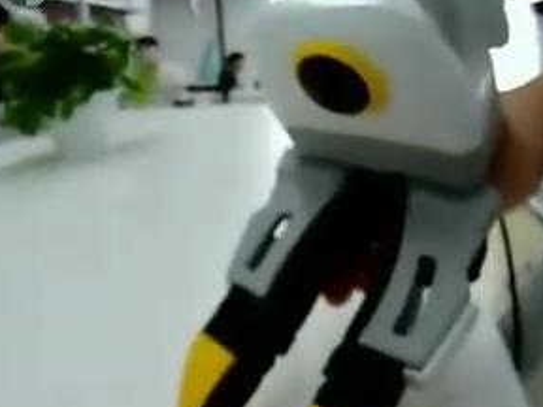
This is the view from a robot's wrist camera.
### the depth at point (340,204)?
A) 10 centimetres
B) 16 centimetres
B

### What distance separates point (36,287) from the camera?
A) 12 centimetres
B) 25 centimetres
B

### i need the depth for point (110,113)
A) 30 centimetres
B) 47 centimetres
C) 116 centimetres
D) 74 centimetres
D

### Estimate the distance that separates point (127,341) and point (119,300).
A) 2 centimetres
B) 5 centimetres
B

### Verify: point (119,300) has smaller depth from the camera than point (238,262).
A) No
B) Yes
A

